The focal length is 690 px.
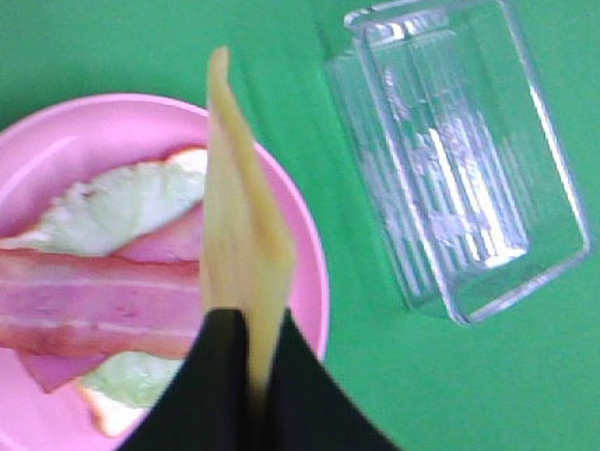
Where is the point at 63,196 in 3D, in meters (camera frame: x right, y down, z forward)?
(-0.112, -0.013, 0.320)

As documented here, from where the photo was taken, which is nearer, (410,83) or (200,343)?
(200,343)

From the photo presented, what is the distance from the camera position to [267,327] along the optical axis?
0.106 metres

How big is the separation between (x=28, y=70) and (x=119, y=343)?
145 millimetres

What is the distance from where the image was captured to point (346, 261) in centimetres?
43.0

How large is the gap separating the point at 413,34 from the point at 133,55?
207 millimetres

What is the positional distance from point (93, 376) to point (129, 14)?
194mm

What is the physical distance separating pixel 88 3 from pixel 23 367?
0.191m

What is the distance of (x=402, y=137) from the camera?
46.5 cm

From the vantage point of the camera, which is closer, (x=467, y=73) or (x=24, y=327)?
(x=24, y=327)

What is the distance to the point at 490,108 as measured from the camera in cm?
51.1

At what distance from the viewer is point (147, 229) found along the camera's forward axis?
33.4cm

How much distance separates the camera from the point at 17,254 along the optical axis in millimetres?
301

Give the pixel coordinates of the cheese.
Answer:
(239, 233)

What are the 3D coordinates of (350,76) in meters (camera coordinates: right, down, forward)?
(0.032, -0.096, 0.443)

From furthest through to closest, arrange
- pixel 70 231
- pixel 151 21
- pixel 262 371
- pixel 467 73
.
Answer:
1. pixel 467 73
2. pixel 151 21
3. pixel 70 231
4. pixel 262 371

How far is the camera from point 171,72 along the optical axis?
0.380 metres

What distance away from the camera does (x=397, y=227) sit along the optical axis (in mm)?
433
